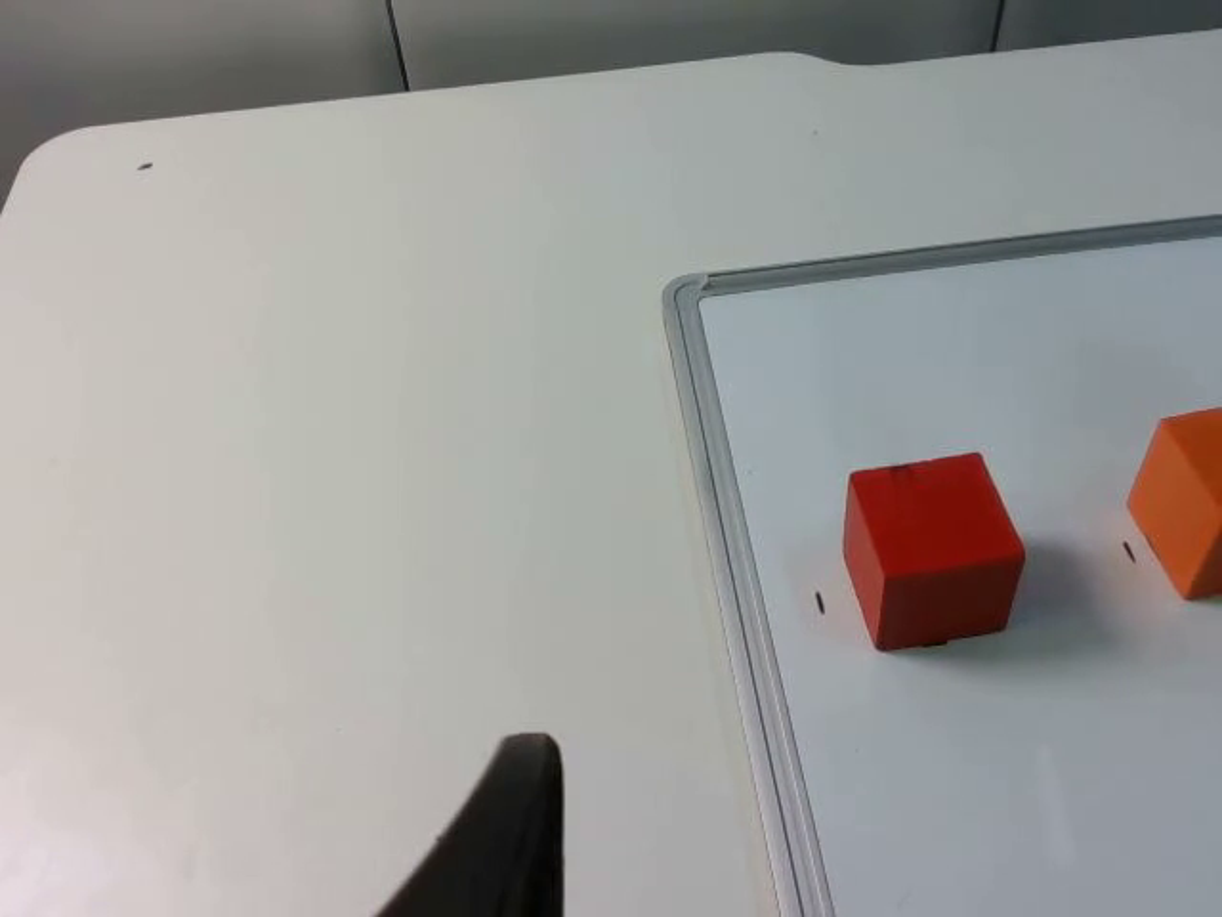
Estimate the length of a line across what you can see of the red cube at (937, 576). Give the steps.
Physical size ≈ 6.8 cm
Endpoints: (920, 462), (948, 640)
Size in pixels = sqrt((948 - 920)^2 + (640 - 462)^2) = 180 px
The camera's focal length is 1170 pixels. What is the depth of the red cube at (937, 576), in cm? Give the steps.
Distance from the camera = focal length * physical size / size in pixels = 1170 * 6.8 / 180 = 44.2 cm
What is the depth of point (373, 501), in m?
0.52
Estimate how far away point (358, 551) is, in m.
0.50
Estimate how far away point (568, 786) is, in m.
0.42
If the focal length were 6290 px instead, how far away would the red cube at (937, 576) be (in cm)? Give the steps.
Distance from the camera = focal length * physical size / size in pixels = 6290 * 6.8 / 180 = 237.6 cm
